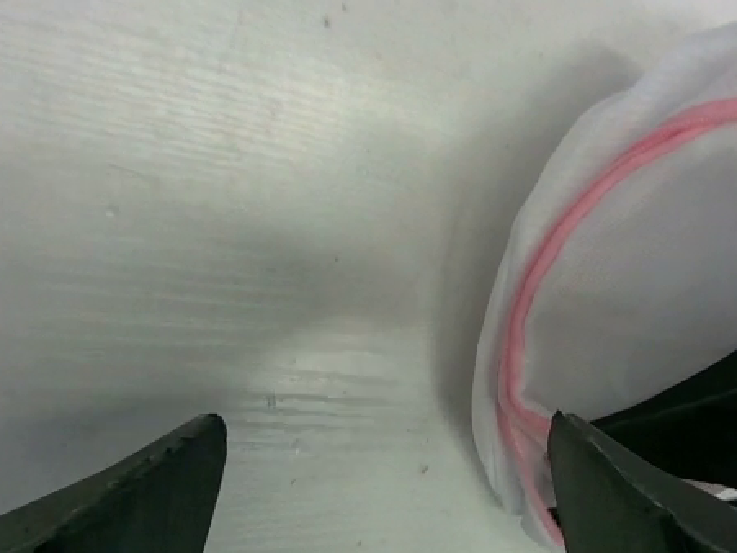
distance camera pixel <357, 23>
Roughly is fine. About 175 mm
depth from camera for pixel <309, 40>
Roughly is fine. About 169 mm
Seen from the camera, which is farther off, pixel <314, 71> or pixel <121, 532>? Pixel <314, 71>
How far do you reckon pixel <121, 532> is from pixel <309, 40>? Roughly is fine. About 125 mm
